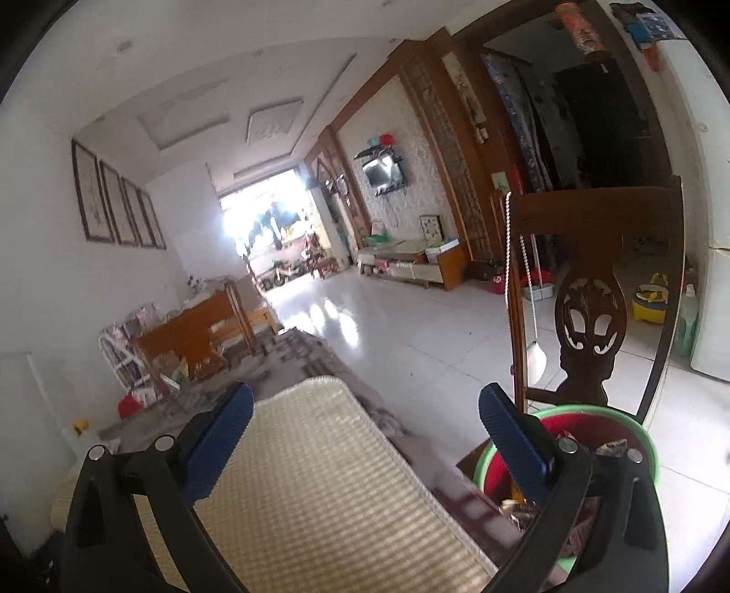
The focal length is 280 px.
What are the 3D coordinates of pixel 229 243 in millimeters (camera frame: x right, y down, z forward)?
(-1824, -867, 3390)

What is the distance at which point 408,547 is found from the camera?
174 mm

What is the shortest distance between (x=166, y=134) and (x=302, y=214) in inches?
135.82

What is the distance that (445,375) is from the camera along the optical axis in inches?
60.63

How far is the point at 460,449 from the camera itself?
1.043 metres

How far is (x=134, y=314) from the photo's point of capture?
1.271 meters

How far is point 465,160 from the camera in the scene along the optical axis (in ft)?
6.510

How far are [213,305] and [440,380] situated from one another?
4.059 feet

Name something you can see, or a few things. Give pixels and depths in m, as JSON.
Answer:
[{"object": "white tiled floor", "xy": [411, 328], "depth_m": 2.222}, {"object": "carved wooden chair", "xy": [593, 297], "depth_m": 0.396}]

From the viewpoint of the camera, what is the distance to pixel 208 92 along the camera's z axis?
1593mm

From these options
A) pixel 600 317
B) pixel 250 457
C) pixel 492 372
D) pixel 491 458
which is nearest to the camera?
pixel 491 458

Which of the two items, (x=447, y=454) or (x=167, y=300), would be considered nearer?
(x=447, y=454)

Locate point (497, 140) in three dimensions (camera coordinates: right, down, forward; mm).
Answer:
(1011, -1281, 1690)

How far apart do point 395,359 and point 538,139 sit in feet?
7.437

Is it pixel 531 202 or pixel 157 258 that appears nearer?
pixel 531 202

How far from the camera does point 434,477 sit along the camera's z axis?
9.65 inches

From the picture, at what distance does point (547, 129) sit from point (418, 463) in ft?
10.023

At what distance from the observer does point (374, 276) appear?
12.858 ft
